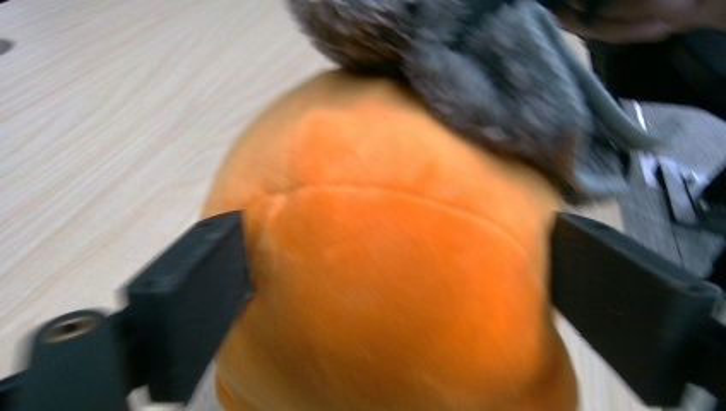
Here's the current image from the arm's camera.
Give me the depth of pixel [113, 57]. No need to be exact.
~324 millimeters.
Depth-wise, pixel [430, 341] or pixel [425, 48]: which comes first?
Pixel [430, 341].
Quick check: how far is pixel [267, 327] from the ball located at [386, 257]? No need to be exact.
~32 millimeters.
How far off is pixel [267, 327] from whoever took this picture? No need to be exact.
~83 millimeters.
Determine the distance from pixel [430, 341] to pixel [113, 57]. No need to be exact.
~376 millimeters.
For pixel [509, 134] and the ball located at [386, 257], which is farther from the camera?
Pixel [509, 134].
